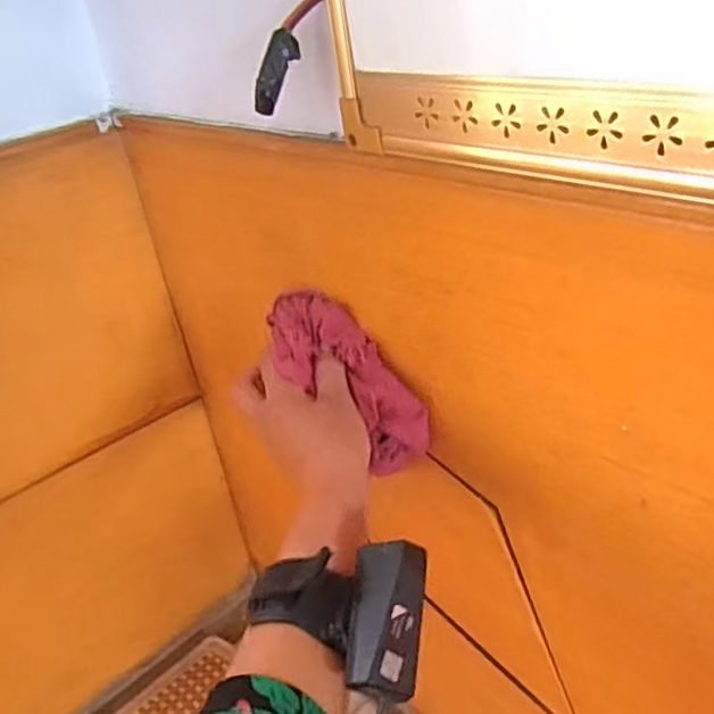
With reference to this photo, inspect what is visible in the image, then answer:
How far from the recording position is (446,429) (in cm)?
48.1

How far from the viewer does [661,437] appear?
1.180ft

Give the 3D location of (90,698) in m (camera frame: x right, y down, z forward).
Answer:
(-0.301, 0.385, 0.807)

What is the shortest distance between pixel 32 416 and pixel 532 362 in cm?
49.9

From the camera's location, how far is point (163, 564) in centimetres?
83.0

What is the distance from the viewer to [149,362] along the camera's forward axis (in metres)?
0.716

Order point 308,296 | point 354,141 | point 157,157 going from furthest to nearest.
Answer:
point 157,157
point 308,296
point 354,141

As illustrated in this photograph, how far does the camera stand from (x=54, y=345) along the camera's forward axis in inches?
26.69

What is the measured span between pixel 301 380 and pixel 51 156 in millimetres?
327

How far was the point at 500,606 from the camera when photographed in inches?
21.09

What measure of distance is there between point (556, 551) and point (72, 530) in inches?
20.32

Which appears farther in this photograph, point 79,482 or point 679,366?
point 79,482

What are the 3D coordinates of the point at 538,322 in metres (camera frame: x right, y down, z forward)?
(0.099, -0.019, 0.390)

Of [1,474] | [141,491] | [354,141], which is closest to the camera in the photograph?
[354,141]

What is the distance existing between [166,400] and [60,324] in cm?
13.0

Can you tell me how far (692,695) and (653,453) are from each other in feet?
0.570

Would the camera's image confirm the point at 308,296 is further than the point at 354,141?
Yes

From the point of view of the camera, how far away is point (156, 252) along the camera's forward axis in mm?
693

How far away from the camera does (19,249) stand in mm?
637

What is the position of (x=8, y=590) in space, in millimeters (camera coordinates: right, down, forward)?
(-348, 233, 714)

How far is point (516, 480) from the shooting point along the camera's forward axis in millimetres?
453

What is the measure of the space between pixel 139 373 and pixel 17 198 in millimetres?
197

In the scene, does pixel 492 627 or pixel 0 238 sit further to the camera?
pixel 0 238
